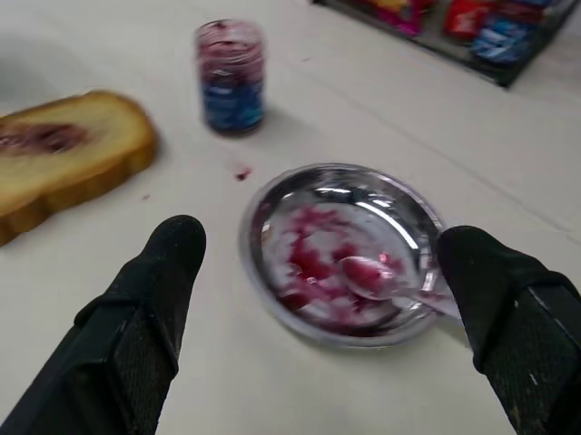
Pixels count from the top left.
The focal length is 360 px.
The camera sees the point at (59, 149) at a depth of 0.27 m.
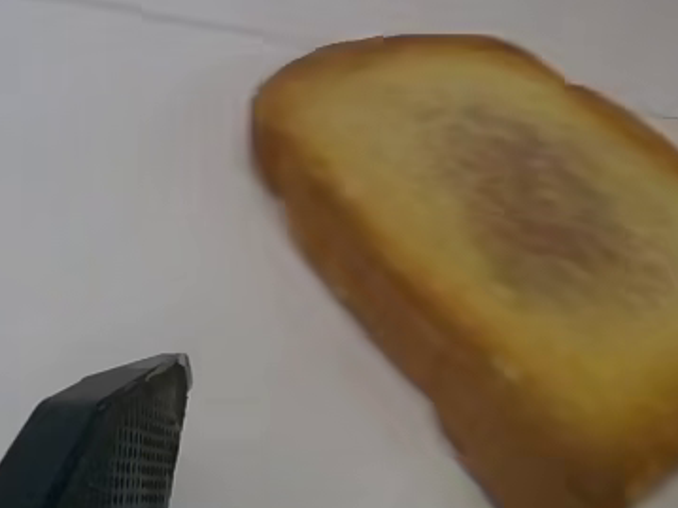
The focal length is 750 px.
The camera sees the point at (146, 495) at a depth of 0.08 m.
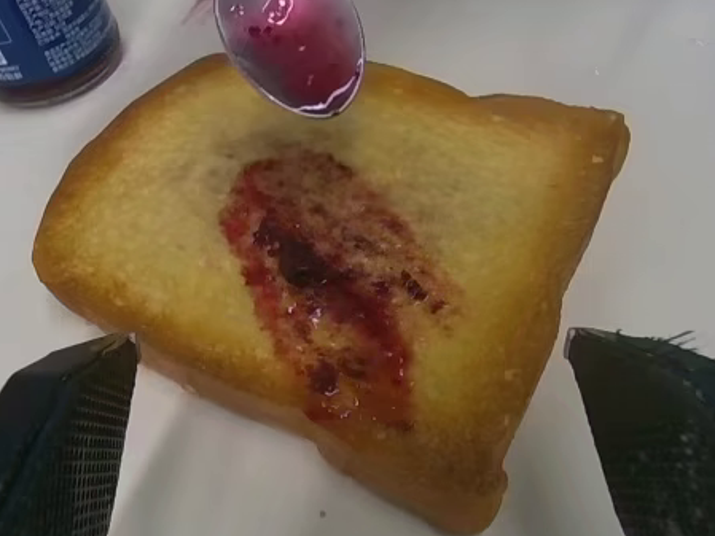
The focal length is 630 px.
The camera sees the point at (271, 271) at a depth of 0.15 m.
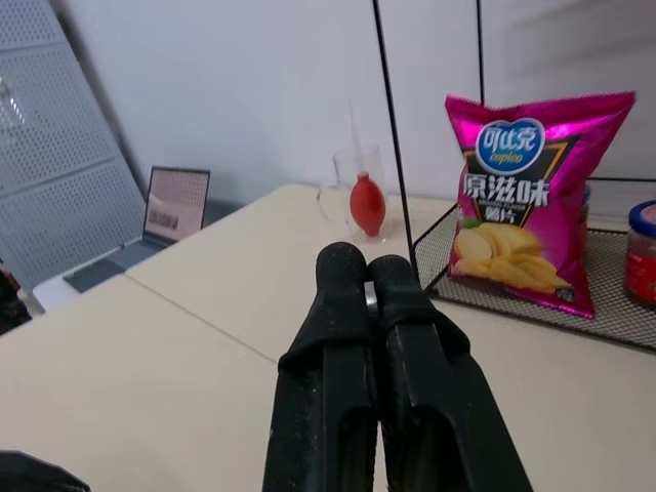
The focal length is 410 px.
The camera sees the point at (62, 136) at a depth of 1.29 m.
